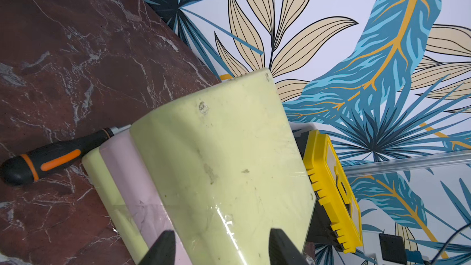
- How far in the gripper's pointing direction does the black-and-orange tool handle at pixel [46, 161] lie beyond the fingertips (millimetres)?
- 119 millimetres
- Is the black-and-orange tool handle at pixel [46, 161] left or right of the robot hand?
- Left
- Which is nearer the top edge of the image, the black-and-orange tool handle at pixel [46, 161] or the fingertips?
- The black-and-orange tool handle at pixel [46, 161]
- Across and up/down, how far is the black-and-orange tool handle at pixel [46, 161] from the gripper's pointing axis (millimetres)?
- 203 millimetres to the left; 43 millimetres down
